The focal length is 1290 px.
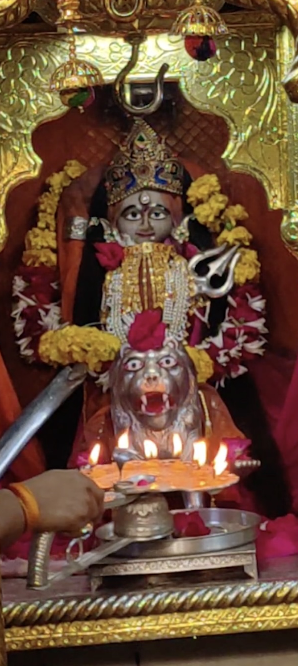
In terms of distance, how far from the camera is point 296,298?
2.90 m

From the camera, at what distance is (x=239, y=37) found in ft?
8.40

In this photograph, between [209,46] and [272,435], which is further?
[272,435]

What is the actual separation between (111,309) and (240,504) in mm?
520

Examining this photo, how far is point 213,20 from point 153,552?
1.09 meters

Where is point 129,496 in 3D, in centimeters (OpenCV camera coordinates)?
(-4, 32, 254)

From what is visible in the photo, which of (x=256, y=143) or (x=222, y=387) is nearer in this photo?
(x=256, y=143)

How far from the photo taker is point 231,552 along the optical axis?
2593 mm

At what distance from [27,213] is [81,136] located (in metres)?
0.21

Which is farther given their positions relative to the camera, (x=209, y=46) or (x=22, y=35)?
(x=22, y=35)

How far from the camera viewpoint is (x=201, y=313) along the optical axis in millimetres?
2912

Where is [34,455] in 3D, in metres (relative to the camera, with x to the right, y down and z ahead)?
(-0.26, 0.27, 2.89)

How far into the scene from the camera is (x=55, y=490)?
2.46 metres

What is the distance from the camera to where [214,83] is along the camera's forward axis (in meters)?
2.57

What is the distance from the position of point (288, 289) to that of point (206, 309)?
0.62ft

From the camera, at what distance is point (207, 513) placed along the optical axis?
274 centimetres

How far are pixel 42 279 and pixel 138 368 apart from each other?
0.30m

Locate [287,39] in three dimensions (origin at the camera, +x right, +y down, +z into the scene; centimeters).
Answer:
(26, -55, 244)

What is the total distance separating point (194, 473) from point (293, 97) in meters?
0.83

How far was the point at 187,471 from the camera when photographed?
260 cm

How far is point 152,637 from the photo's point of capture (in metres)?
2.55
